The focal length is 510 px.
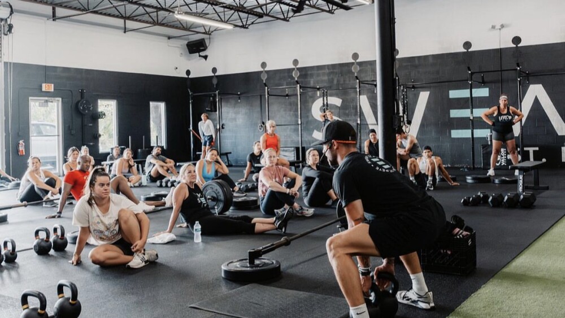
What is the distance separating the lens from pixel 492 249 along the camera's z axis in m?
3.95

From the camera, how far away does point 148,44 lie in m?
13.7

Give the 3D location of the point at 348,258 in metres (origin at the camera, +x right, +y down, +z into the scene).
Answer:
(0.29, 0.45, 2.27)

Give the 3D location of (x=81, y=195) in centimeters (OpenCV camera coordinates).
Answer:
(-222, 40, 562)

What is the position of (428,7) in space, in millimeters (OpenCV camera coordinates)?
(3139, -3255, 10977)

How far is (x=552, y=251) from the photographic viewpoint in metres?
3.86

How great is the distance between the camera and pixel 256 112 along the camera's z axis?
44.5 ft

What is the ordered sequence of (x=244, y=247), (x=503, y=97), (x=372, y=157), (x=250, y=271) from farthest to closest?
(x=503, y=97), (x=244, y=247), (x=250, y=271), (x=372, y=157)

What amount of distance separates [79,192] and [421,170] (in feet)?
16.3

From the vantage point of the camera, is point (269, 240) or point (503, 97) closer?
point (269, 240)

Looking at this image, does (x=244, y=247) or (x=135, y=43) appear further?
(x=135, y=43)

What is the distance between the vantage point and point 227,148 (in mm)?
14133

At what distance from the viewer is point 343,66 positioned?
12125 millimetres

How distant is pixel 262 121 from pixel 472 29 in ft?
18.2

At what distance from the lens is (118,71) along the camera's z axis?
42.2ft

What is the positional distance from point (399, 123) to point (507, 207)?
240 cm

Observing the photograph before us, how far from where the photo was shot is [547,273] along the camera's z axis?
10.8 ft

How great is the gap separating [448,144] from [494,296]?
8.38 m

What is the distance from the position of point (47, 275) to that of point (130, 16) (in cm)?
977

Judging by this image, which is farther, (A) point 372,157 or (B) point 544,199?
(B) point 544,199

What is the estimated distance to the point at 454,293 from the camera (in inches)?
116

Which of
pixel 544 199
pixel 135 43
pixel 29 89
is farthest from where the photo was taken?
pixel 135 43

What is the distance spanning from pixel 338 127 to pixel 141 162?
10.9 m
